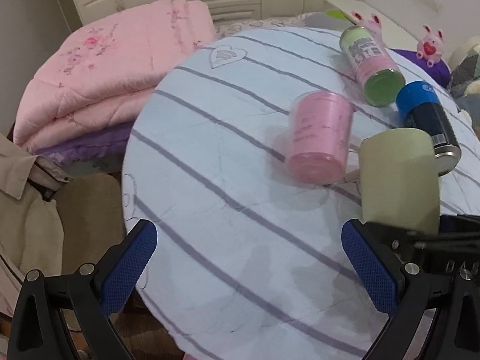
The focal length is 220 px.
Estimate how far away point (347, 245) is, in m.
0.099
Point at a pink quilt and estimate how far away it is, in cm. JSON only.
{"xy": [98, 82], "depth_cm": 60.3}
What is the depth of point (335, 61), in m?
0.330
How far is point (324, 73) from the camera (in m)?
0.309
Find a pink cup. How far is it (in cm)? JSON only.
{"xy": [322, 117], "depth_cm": 18.9}
